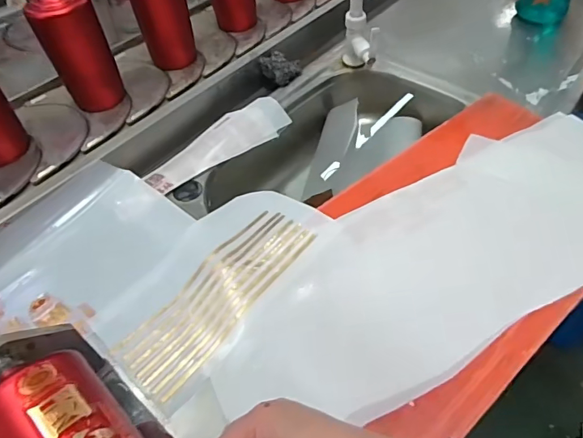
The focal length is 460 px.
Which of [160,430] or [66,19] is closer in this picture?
[160,430]

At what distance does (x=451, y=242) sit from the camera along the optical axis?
0.514m

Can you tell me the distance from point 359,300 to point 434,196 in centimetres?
16.7

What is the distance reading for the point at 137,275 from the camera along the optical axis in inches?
21.66

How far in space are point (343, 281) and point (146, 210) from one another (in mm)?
273

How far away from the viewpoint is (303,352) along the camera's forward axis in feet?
1.563

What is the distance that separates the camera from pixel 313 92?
754 mm

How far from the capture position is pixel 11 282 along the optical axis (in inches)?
22.19

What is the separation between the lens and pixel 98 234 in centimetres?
58.0

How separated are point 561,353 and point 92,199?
1.101m

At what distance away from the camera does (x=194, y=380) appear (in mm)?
469

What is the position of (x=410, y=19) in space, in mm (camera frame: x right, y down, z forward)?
(254, -423, 907)

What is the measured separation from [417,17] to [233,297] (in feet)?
2.376

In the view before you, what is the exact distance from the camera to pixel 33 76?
0.791 metres

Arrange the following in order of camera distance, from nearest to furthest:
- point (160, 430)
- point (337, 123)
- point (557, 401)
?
point (160, 430) < point (337, 123) < point (557, 401)

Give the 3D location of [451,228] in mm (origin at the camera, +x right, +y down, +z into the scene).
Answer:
(187, 9, 523)

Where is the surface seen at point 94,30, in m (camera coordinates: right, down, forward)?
(-0.283, -0.273, 0.646)

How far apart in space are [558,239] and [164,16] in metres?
0.631

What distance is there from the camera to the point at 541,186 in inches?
21.63

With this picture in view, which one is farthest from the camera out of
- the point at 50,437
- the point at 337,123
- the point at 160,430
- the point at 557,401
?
the point at 557,401

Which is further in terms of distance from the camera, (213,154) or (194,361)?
(213,154)

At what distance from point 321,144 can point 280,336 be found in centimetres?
37.3

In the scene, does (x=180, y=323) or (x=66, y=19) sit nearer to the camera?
(x=180, y=323)
